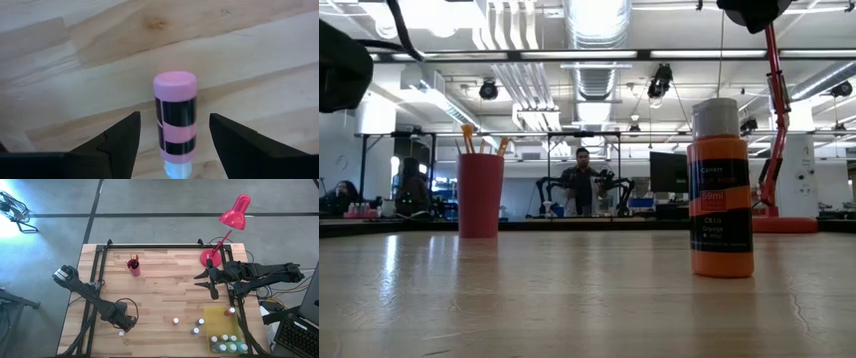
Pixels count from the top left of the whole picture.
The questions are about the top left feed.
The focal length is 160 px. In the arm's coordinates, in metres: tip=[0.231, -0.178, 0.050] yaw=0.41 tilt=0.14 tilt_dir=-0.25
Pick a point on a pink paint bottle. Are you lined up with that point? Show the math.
Pink paint bottle: pixel (174, 119)
Spot straight below the gripper: (173, 111)
Error right in the image ≈ 0.001 m
Error up in the image ≈ -0.007 m
Image right, in the arm's axes = (cos(yaw), sin(yaw)) = (cos(0.41), sin(0.41)) = (0.917, 0.399)
Image up, in the arm's axes = (-sin(yaw), cos(yaw)) = (-0.399, 0.917)
Move = error right · image right + error up · image up = 0.001 · (0.917, 0.399) + (-0.007) · (-0.399, 0.917) = (0.004, -0.006) m
Goal = tip + move = (0.231, -0.178) + (0.004, -0.006) = (0.235, -0.184) m
Length of the move = √(0.004² + (-0.006)²) = 0.007 m
Lined up (within 0.02 m)? 0.007 < 0.02, so yes
